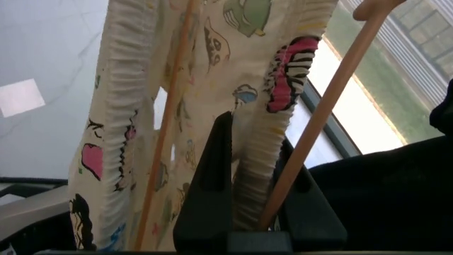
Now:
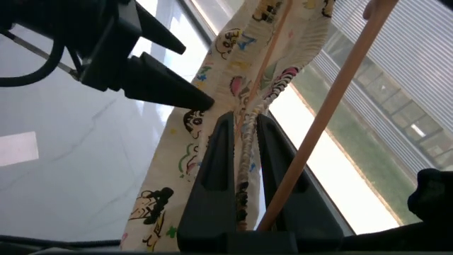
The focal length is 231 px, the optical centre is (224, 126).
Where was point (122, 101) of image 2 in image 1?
hidden
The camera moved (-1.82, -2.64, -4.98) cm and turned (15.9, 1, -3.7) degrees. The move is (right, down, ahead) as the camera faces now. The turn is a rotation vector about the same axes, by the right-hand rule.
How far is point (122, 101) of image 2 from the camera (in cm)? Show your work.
Same point in image 1: hidden, so can't triangulate
Depth ~ 115.9 cm
